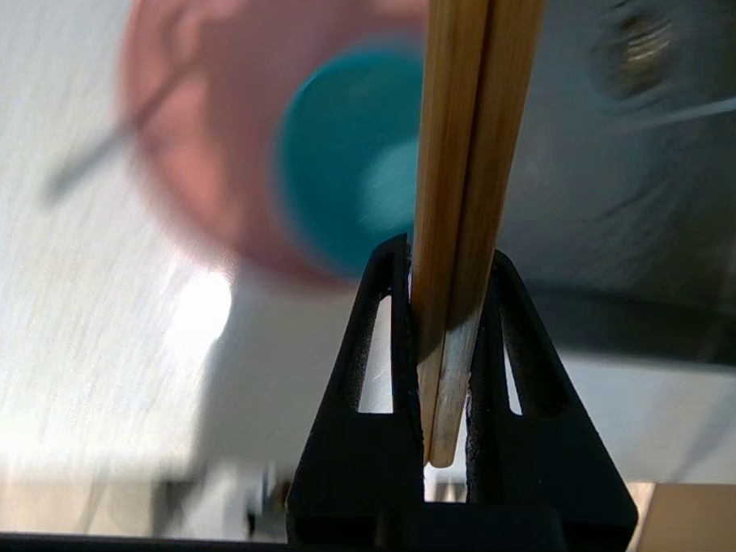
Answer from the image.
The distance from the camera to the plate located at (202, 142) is 10.9 inches.
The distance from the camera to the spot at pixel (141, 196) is 11.2 inches.
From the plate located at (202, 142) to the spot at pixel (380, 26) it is 4.5 inches.
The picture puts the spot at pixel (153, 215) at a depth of 11.4 inches.
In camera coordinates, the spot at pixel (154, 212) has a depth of 11.3 inches.
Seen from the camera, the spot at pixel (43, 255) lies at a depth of 11.1 inches.
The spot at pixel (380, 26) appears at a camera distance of 11.1 inches.
